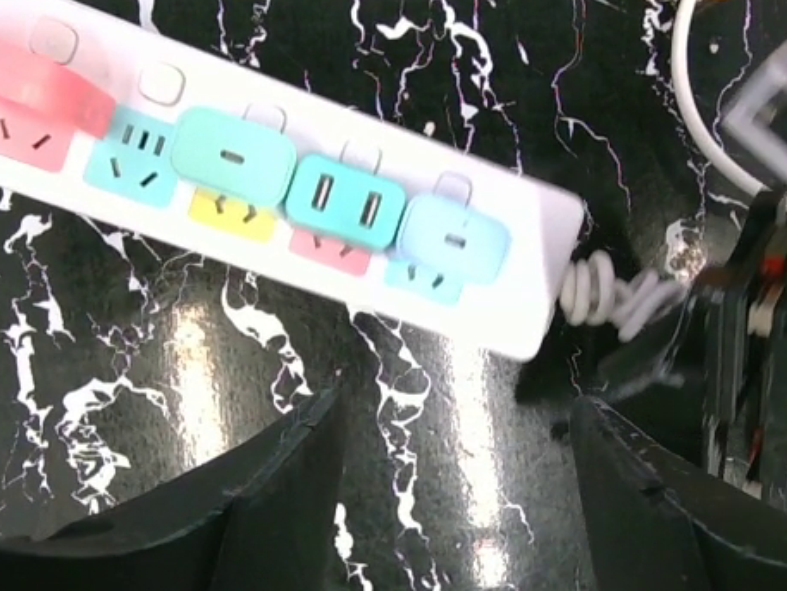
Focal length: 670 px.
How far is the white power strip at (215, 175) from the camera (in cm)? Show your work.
Real size ~ 7.5 cm
Edge pixels: (187, 248), (255, 73)
Size in the image = sqrt((255 - 187)**2 + (248 - 73)**2) = 188 px
Depth = focal length * real size / size in the image = 670 * 7.5 / 188 = 26.7 cm
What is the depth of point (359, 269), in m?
0.280
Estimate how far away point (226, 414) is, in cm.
31.1
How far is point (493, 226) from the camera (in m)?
0.254
